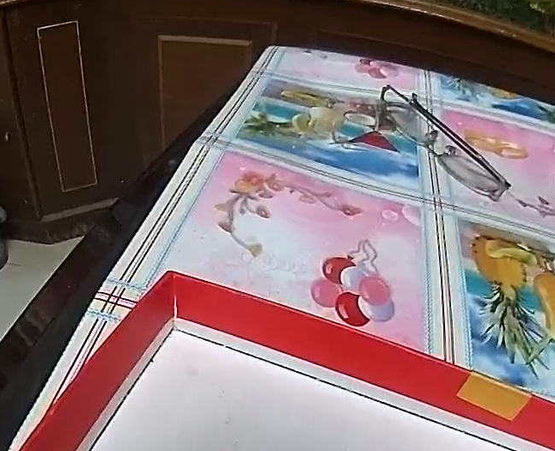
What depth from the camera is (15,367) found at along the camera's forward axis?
182 mm

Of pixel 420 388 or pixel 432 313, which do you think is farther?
pixel 432 313

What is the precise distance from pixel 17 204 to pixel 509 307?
4.371 ft

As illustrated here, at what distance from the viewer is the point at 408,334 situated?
22.0cm

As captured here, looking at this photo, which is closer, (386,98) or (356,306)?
(356,306)

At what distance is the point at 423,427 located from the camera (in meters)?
0.171

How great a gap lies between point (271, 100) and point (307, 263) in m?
0.180

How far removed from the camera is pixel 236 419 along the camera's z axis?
6.50 inches

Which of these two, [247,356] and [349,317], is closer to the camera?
[247,356]

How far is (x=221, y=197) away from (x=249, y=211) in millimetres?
17

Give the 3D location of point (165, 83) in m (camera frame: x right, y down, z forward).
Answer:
(-0.259, -0.350, 1.231)

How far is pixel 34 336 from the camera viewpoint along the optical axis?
19.4 cm

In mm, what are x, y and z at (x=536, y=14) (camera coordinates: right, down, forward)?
(562, -499, 1012)

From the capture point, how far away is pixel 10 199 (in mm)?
1298

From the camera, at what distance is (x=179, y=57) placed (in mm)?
1180

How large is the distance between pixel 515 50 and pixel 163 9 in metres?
0.753

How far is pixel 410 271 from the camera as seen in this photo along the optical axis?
25.5 cm
